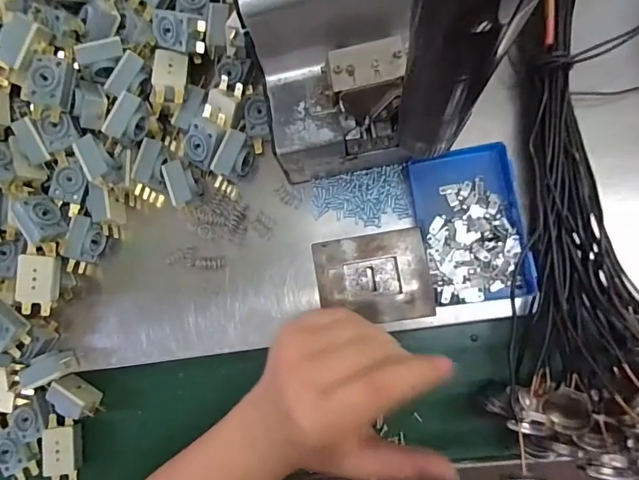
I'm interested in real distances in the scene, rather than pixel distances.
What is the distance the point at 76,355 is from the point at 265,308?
17.0 centimetres

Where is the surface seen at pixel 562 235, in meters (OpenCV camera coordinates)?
(0.164, -0.003, 0.309)

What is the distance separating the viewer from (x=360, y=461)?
235 millimetres

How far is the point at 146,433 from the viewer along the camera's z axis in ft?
1.141

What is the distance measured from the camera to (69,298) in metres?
0.354

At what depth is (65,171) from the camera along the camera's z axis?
0.333m

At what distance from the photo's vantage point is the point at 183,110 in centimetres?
34.7

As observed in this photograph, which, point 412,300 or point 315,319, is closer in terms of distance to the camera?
point 315,319

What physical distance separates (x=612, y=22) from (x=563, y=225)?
0.730 ft

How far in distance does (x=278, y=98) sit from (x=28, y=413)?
0.344m

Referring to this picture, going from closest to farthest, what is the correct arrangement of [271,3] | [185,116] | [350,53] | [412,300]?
[271,3]
[350,53]
[412,300]
[185,116]

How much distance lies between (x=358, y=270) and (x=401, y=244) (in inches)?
1.43

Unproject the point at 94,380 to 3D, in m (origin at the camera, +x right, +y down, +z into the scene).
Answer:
(-0.204, 0.128, 0.367)

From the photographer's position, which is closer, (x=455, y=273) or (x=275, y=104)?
(x=275, y=104)

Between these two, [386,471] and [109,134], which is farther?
[109,134]

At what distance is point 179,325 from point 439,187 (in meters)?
0.237

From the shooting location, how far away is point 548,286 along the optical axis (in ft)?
1.011

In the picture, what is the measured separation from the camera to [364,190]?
0.344 m

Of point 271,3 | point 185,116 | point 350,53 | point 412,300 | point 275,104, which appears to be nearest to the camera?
point 271,3

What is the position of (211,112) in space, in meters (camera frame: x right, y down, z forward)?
(-0.088, -0.103, 0.338)

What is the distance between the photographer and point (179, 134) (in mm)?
354

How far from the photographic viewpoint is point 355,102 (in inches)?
10.42

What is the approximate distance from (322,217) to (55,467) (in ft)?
1.013
